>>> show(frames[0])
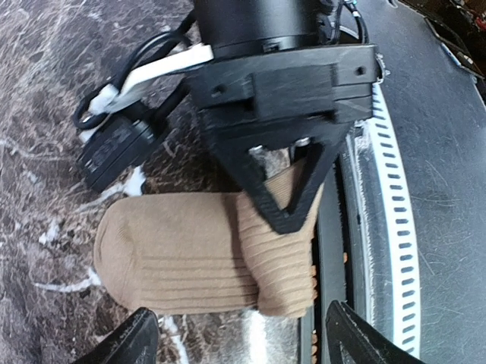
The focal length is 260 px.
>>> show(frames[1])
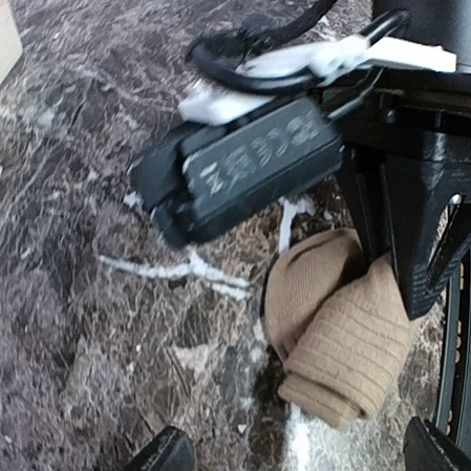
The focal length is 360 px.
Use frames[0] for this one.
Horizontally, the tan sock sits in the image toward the left.
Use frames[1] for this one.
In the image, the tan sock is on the right.
